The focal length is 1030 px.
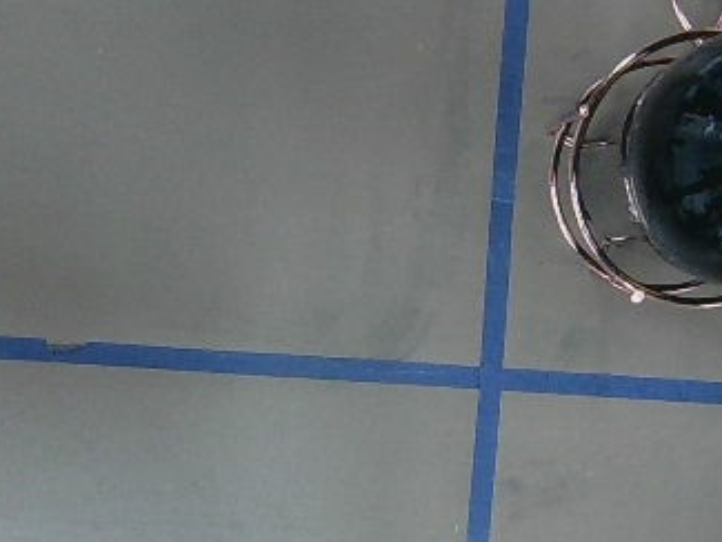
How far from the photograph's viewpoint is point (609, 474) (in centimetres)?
44.0

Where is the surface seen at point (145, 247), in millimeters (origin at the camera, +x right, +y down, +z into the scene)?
(-90, -9, 450)

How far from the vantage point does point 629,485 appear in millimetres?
439

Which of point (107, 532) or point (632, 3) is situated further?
point (107, 532)

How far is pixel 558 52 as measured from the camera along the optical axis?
430mm

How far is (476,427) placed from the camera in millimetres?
443

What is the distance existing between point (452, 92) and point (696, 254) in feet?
0.61

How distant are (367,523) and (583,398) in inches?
4.33

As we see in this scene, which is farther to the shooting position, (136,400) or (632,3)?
(136,400)

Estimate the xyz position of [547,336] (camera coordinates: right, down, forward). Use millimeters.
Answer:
(80, 28, 438)

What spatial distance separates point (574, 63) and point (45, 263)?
0.24 meters

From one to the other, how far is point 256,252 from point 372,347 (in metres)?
0.06

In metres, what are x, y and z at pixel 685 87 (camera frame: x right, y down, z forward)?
(0.084, -0.048, 0.264)

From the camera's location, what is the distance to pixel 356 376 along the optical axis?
0.45 metres

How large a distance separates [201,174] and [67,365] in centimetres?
10.0

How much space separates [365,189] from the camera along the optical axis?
44.0 centimetres

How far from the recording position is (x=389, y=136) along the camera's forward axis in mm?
438

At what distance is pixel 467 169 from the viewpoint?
0.44 metres

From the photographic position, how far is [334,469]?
0.45 meters

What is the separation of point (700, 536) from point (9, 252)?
32.3 cm
